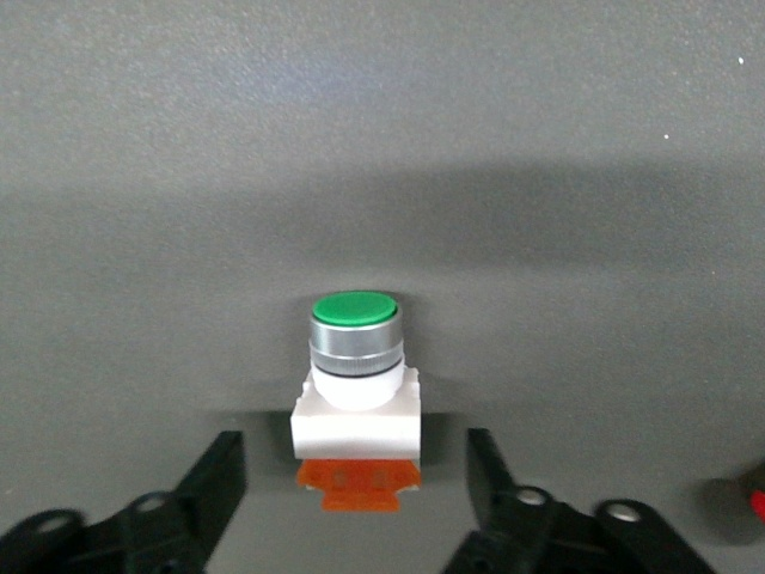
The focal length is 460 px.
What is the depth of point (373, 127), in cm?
13.3
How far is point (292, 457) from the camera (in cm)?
17.1
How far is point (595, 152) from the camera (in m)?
0.133
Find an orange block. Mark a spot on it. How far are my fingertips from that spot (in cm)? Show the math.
Where the fingertips would meet: pixel (357, 467), depth ~ 16.4 cm
Orange block: pixel (354, 484), depth ~ 13.8 cm
Ahead = object depth - fingertip depth = 13.8 - 16.4 = -2.6 cm
Right of the fingertips ~ 0.1 cm
Down from the fingertips ~ -0.5 cm
Total distance = sqrt(ahead**2 + right**2 + down**2) = sqrt((-2.6)**2 + 0.1**2 + (-0.5)**2) = 2.6 cm
